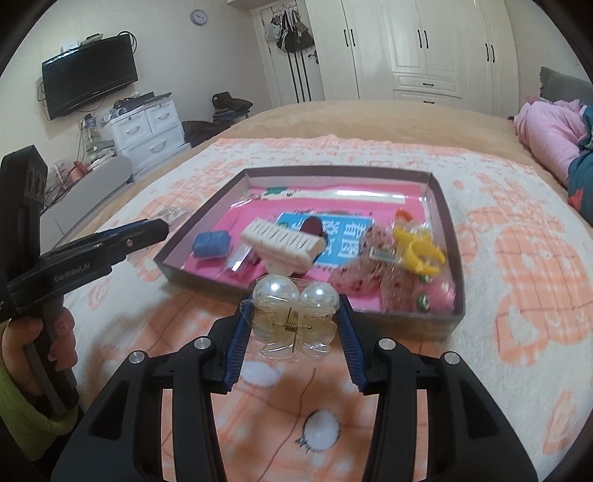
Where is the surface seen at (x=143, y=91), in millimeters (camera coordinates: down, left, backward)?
(-1266, 1249, -1253)

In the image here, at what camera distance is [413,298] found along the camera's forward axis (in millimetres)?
152

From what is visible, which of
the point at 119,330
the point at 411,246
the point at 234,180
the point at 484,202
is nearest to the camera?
the point at 411,246

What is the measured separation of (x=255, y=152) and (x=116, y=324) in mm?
498

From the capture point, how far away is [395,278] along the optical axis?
0.560ft

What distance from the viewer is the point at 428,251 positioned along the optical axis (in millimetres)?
161

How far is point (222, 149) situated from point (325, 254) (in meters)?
0.579

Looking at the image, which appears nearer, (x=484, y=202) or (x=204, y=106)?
(x=484, y=202)

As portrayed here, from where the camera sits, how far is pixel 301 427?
114mm

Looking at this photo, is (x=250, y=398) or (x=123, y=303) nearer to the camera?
(x=250, y=398)

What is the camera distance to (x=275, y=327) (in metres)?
0.100

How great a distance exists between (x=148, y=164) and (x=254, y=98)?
2044 millimetres

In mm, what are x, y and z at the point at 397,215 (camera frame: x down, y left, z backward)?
(-31, -113, -231)

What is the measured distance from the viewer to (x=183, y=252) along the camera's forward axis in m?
0.266

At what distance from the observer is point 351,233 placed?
0.250m

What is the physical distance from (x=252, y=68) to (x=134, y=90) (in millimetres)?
1859

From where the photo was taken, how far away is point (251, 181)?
38.2 cm

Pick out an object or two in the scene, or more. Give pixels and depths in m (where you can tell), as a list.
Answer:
- blue pouch (211, 243): 0.248 m
- pink floor (259, 212): 0.324 m
- wall TV (89, 80)
- yellow clip (417, 250): 0.164 m
